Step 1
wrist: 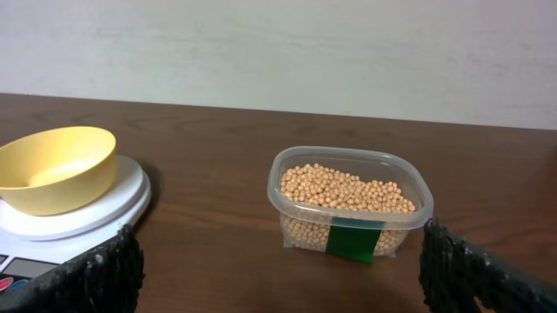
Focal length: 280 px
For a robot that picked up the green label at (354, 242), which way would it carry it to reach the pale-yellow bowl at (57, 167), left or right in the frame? left
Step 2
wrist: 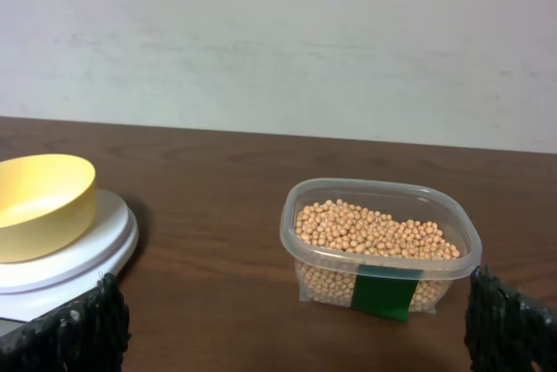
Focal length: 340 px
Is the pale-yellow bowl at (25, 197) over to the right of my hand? No
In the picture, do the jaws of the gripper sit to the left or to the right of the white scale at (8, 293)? right
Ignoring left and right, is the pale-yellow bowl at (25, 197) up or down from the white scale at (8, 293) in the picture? up
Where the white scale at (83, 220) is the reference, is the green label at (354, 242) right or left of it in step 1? right
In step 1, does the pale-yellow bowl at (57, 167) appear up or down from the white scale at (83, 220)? up
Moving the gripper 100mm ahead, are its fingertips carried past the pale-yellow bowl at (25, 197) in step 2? No
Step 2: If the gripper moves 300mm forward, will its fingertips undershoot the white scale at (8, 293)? No
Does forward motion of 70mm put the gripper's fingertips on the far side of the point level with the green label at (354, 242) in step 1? No
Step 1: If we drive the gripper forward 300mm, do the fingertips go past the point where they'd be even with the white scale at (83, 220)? Yes
